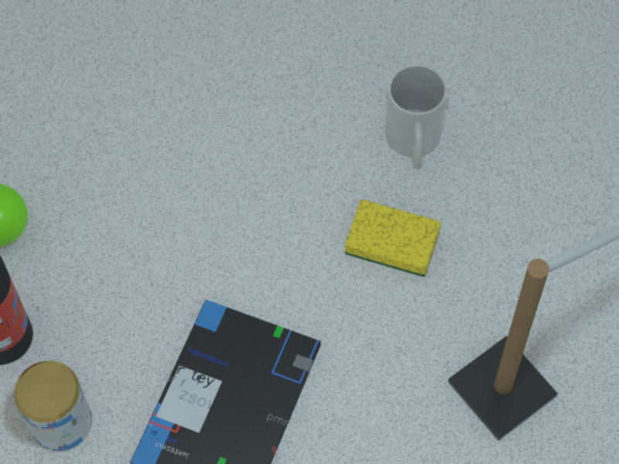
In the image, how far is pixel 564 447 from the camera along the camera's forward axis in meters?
1.776

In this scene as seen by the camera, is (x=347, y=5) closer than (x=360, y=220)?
No

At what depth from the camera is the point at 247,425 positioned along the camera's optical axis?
5.839 ft

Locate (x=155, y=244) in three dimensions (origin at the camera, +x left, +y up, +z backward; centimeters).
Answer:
(19.3, -1.6, -189.9)

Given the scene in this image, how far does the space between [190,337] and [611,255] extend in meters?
0.533

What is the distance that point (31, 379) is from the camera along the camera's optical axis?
1703 millimetres

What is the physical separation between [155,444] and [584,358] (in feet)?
1.720

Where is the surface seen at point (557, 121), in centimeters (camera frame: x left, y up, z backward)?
(-32.3, 14.4, -197.3)

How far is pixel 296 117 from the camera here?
6.492 ft

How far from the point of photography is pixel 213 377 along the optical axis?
1.807m

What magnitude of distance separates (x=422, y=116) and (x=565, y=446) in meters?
0.434

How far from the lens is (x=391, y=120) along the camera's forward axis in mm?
1899

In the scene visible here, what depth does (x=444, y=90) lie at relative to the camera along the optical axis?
6.138 feet

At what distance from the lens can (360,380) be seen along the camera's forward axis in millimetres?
1816

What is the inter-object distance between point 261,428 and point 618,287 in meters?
0.476

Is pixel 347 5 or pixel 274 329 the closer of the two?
pixel 274 329

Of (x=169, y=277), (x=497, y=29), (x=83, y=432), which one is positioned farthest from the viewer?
(x=497, y=29)
